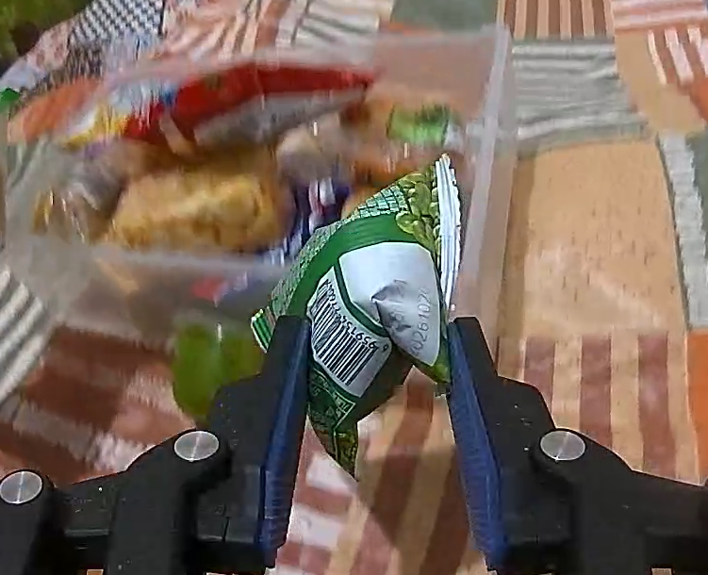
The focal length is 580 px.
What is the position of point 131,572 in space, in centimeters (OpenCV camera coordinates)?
(-2.5, 3.3, 5.7)

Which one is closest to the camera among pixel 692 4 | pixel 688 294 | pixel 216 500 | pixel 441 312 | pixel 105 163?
pixel 216 500

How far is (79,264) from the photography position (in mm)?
240

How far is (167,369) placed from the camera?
272 millimetres

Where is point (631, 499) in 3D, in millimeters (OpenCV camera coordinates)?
(35, 29, 66)

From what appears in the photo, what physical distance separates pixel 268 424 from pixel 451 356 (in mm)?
37

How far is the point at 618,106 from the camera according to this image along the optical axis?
0.335m

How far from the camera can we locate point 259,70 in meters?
0.221

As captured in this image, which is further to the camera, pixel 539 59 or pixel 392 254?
pixel 539 59

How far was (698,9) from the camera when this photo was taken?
45.2cm

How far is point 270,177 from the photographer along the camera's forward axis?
23.7cm

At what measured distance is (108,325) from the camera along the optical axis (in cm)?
29.1

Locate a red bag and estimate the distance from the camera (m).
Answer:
(248, 102), 0.222 m

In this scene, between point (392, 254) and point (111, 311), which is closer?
point (392, 254)

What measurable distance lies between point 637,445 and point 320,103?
0.189 meters

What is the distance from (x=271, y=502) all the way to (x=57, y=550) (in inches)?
1.20

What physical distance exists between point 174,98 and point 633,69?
406 mm

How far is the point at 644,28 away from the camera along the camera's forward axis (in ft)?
1.573

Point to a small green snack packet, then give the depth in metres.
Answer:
(378, 286), 0.113 metres

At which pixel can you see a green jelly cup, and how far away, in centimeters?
(205, 357), 22.7 centimeters
